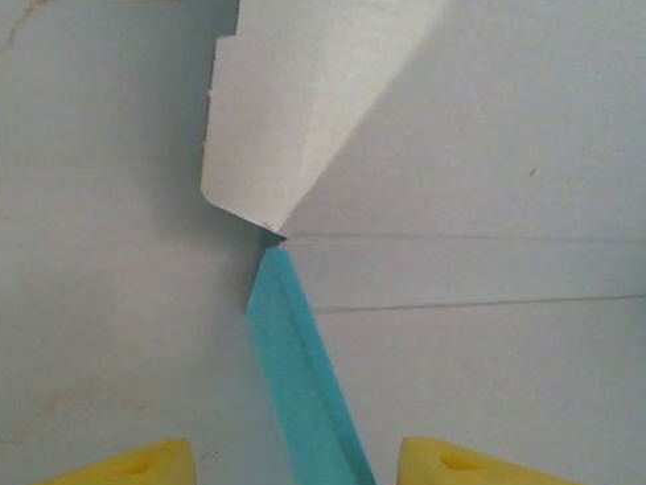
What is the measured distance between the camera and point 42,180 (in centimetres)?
12.8

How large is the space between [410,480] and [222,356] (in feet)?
0.241

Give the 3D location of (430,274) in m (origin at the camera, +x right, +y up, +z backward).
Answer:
(0.035, -0.011, -0.174)

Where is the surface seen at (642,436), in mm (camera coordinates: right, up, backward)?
(136, -83, -224)

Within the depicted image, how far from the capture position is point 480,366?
7.36 inches

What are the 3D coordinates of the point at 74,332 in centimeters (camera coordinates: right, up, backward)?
(-6.3, -2.3, -12.7)

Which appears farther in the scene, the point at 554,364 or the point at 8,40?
the point at 554,364

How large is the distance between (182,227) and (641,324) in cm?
20.2

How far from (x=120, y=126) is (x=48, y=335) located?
58 mm

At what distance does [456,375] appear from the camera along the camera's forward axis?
0.595 feet

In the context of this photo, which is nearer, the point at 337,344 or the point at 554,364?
the point at 337,344

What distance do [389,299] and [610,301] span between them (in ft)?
0.368

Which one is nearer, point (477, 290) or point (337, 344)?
point (337, 344)

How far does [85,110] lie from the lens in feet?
0.443

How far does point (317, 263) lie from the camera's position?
0.503 feet

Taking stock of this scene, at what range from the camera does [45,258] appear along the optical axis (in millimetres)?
126

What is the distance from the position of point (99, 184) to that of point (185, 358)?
0.171ft

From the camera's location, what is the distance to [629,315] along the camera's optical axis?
0.229 meters

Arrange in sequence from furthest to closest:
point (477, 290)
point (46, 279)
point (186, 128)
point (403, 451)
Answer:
point (477, 290) > point (186, 128) > point (46, 279) > point (403, 451)

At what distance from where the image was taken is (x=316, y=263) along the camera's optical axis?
15.3 cm

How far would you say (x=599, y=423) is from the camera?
8.38 inches

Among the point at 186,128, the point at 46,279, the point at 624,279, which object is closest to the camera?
the point at 46,279
